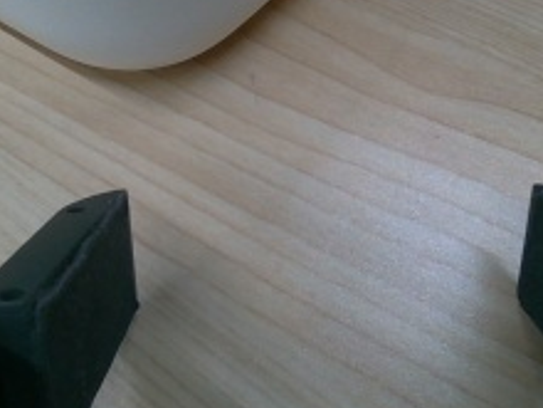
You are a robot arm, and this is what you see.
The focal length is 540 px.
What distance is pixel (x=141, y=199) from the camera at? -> 12.1 centimetres
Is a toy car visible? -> Nope
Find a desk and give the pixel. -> (x=351, y=169)
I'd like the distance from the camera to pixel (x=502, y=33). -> 13.9 centimetres
